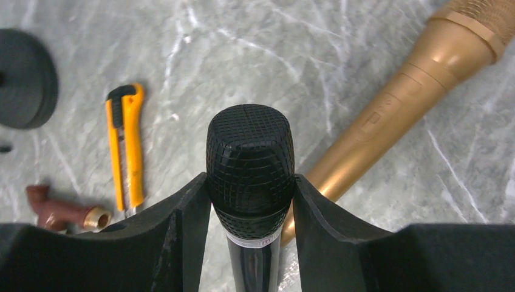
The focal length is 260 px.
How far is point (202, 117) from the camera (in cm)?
24.8
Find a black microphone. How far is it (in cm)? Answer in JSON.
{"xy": [249, 151], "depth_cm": 10.8}
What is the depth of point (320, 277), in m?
0.07
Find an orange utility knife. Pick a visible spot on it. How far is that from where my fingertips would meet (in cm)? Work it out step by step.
Where the fingertips would meet: at (252, 178), depth ≈ 14.9 cm
Orange utility knife: at (124, 103), depth ≈ 24.7 cm
Ahead = object depth - fingertip depth = 24.7 - 14.9 = 9.8 cm
Right of the fingertips ≈ -12.5 cm
Down from the fingertips ≈ -5.8 cm
Total distance = sqrt(ahead^2 + right^2 + down^2) = sqrt(9.8^2 + (-12.5)^2 + (-5.8)^2) = 16.9 cm
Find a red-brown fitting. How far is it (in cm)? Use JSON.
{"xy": [57, 212], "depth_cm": 28.3}
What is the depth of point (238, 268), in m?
0.17
